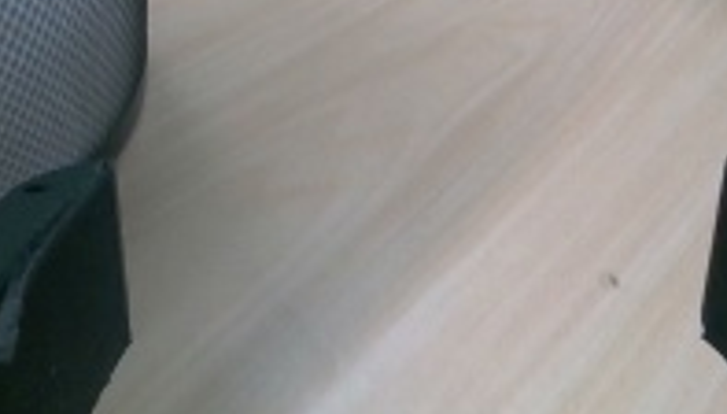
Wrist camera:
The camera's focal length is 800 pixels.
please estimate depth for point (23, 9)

19.5 centimeters.

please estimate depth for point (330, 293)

24.2 centimeters.

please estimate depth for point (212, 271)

24.0 centimeters.

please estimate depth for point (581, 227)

27.3 centimeters.

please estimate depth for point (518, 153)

29.1 centimeters.

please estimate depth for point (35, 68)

20.6 centimeters.

